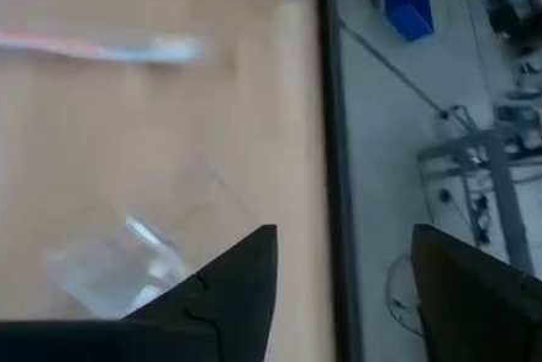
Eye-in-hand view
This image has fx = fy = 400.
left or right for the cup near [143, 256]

Left

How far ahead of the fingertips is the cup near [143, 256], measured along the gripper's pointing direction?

Approx. 105 mm

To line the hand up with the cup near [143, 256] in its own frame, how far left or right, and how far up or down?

Left: 106 mm, down: 73 mm

